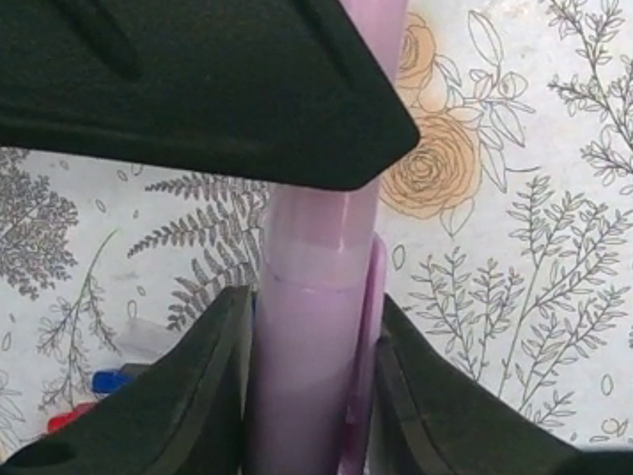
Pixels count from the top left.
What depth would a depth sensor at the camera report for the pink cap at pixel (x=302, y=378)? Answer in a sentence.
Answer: Along the camera's viewing axis, the pink cap at pixel (x=302, y=378) is 10.8 centimetres out.
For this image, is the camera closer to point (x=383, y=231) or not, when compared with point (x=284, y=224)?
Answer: No
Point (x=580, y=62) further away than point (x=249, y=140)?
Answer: Yes
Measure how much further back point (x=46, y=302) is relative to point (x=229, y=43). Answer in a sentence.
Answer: Behind point (x=229, y=43), at a greater camera distance, sits point (x=46, y=302), by 22.6 centimetres.
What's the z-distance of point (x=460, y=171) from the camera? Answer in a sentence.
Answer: The distance from the camera to point (x=460, y=171) comes out to 27.2 centimetres.
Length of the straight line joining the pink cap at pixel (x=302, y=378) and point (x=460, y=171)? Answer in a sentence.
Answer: distance from the pink cap at pixel (x=302, y=378) to point (x=460, y=171) is roughly 17.8 centimetres
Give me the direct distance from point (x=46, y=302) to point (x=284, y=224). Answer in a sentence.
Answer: Taking depth into account, point (x=46, y=302) and point (x=284, y=224) are 23.5 centimetres apart.
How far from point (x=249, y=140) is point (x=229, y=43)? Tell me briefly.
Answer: The estimated distance from point (x=249, y=140) to point (x=229, y=43) is 1.2 centimetres.
